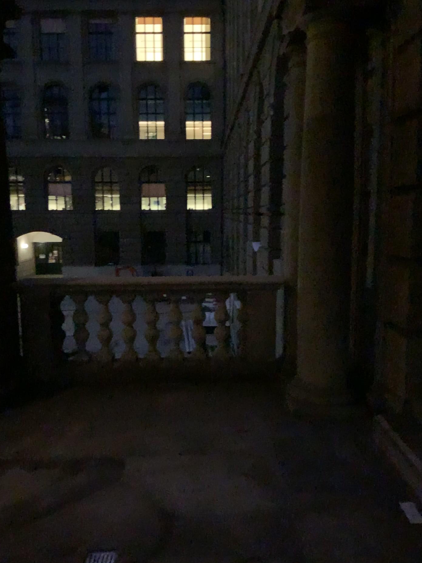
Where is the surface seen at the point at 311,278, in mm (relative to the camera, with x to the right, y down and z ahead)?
(780, -21, 3745)

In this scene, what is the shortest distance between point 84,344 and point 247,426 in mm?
1834

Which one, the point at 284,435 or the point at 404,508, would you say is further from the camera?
the point at 284,435

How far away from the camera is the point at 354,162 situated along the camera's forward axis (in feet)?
14.0

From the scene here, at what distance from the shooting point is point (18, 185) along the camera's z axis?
14.8 ft

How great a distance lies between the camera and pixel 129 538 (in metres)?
2.46

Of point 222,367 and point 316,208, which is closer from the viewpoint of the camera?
point 316,208

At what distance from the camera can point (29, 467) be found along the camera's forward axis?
3.12m

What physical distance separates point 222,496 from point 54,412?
1.78 m

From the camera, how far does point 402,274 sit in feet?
12.0

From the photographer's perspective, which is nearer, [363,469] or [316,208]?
[363,469]

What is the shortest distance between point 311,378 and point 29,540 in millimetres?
2290

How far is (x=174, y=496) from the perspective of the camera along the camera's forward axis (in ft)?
9.14

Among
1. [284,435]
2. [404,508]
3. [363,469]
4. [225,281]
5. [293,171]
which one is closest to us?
[404,508]

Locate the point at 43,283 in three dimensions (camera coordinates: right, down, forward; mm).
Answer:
(-1549, 17, 4463)

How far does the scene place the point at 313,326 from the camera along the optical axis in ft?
12.4

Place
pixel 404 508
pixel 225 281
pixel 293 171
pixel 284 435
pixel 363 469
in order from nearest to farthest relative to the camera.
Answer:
pixel 404 508 < pixel 363 469 < pixel 284 435 < pixel 293 171 < pixel 225 281

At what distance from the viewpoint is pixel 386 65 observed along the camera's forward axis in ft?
11.4

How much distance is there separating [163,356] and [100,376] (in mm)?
637

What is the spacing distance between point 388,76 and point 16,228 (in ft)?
11.4

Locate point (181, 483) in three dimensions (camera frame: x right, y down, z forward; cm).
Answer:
(-17, 121, 292)

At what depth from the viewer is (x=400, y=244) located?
363cm

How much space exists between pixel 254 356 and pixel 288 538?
2271mm
